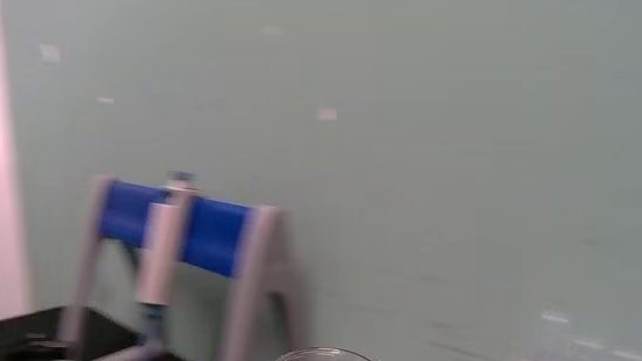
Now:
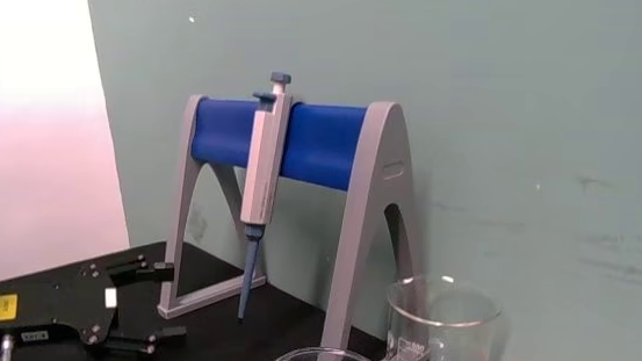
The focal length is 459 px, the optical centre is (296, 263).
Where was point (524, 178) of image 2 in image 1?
[386, 272]
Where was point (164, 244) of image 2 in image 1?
[64, 310]
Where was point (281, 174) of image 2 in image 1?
[180, 260]
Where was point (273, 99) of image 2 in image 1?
[173, 193]
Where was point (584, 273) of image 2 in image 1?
[433, 353]
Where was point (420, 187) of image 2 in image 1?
[306, 273]
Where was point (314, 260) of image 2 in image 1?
[213, 332]
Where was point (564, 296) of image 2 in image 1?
out of view
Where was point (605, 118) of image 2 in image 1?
[440, 232]
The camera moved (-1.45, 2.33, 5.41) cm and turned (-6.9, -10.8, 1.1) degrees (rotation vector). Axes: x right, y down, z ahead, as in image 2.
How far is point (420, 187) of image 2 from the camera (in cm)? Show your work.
Match in image 1: (306, 273)
Lens distortion: small
With the camera's turn undone = (306, 273) rotated by (6.9, 10.8, -1.1) degrees = (394, 216)
Parallax in y = 216 - 187 = 29 px
Pixels from centre = 216 - 263 = -47 px
Depth = (focal length * move down - pixels from centre * move ahead) / parallax = (459 * 2.33 - (-47) * 5.41) / 29 = (1069.47 - (-254.27)) / 29 = 1323.74 / 29 = 45.6 cm
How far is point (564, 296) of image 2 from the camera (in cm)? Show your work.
Match in image 1: out of view, so can't triangulate
Depth ~ 37.2 cm
